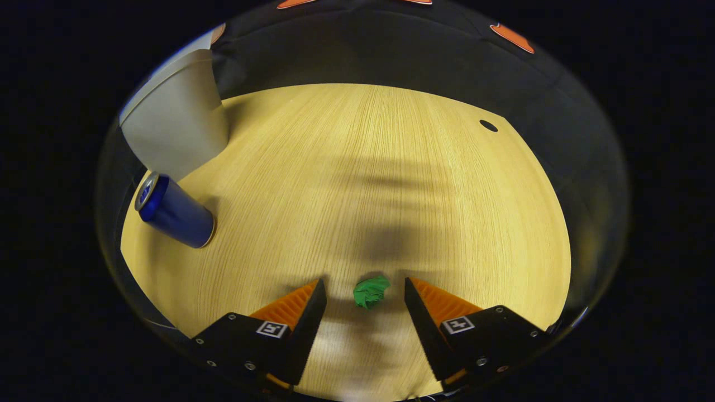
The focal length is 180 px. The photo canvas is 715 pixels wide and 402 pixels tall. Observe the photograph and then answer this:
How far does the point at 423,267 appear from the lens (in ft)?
0.580

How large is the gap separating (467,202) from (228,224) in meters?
0.342

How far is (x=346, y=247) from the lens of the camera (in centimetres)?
18.9

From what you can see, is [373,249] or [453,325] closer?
[453,325]

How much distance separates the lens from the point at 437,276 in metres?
0.171

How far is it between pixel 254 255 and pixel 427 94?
2.036ft

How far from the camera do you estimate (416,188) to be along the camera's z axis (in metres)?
0.235

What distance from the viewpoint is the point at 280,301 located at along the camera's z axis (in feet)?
0.340

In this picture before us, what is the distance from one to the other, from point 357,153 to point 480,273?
10.48 inches

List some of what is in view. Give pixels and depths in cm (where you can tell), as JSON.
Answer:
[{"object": "blue pop can", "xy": [176, 211]}, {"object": "pale wooden bench", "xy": [357, 167], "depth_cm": 25.4}]

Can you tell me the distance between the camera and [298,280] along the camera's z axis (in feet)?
0.546

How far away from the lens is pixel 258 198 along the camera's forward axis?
219 mm

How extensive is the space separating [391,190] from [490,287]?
0.206 m

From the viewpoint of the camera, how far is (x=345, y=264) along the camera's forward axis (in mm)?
178

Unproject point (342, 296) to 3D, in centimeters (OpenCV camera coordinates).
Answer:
(-1.6, 10.2, 16.0)

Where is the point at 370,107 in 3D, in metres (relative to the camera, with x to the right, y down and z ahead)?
(0.027, -0.261, 0.346)

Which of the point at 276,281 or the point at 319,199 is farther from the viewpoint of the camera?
the point at 319,199
